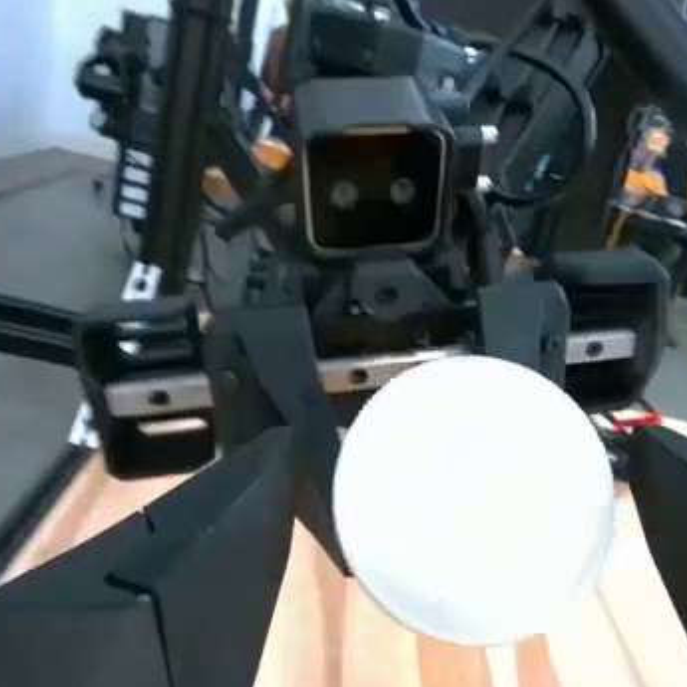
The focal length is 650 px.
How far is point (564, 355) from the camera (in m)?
0.200
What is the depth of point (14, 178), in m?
3.549
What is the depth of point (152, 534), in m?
0.068
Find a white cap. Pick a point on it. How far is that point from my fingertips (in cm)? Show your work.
Where the fingertips would meet: pixel (478, 460), depth: about 10.9 cm
White cap: pixel (470, 492), depth: about 9.8 cm
Ahead = object depth - fingertip depth = 9.8 - 10.9 = -1.1 cm
Right of the fingertips: about -0.2 cm
Down from the fingertips: about 0.3 cm
Distance = sqrt(ahead^2 + right^2 + down^2) = sqrt((-1.1)^2 + (-0.2)^2 + 0.3^2) = 1.2 cm
